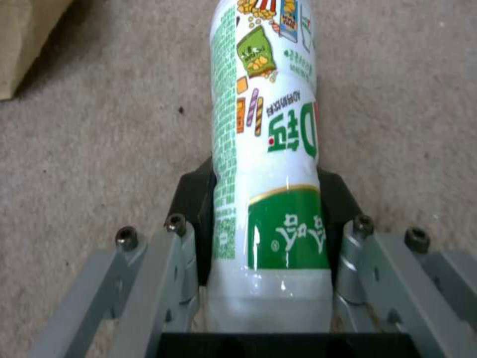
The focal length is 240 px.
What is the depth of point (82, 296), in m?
0.066
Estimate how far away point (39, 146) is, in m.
0.141
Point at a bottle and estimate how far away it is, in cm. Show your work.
Position in the image: (269, 124)
Opposite edges: (213, 166), (317, 166)
Apparent size = 317 - 213 = 104 px
Actual size ≈ 4.4 cm
Distance from the camera = focal length × actual size / apparent size = 240 × 4.4 / 104 = 10.2 cm
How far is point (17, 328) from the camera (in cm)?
11.9
